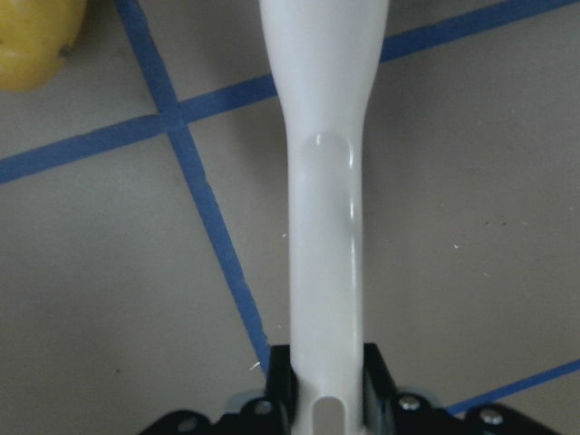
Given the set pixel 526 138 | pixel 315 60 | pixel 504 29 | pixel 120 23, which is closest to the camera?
pixel 315 60

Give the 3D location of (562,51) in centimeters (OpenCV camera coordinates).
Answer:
(13.3, -8.2, 20.5)

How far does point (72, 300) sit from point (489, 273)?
0.761 ft

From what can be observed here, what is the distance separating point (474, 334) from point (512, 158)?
4.50 inches

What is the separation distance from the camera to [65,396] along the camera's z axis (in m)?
0.234

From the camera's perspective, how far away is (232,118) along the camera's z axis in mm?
191

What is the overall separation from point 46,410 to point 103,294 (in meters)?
0.083

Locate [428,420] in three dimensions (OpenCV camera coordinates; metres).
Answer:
(0.034, 0.051, 0.105)

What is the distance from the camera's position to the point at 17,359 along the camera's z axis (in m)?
0.220

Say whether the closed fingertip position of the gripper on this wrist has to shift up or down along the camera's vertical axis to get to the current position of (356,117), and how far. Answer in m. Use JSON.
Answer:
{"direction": "up", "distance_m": 0.088}

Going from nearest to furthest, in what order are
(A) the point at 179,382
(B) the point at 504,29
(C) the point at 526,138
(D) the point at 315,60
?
(D) the point at 315,60, (B) the point at 504,29, (C) the point at 526,138, (A) the point at 179,382

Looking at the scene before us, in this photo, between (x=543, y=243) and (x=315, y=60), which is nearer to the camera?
(x=315, y=60)

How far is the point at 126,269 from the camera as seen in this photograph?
210mm

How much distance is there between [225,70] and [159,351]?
0.500ft

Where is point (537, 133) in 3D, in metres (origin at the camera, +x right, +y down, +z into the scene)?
(0.129, -0.045, 0.220)

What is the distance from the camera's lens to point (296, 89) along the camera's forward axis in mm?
122

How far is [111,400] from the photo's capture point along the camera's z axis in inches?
9.42

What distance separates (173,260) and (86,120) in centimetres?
7.6

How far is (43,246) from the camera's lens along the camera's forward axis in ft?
0.653

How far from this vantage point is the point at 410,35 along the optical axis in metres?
0.190

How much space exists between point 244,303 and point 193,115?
10.2cm

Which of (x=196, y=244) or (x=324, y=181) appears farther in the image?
(x=196, y=244)

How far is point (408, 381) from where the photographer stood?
27.2 centimetres

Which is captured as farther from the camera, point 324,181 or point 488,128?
point 488,128

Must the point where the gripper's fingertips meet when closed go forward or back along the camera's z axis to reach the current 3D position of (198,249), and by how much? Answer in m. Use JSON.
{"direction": "forward", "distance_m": 0.052}

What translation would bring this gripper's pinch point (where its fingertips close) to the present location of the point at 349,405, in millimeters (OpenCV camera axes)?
(5, -2, -34)

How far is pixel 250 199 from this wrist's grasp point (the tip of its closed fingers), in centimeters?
8.8
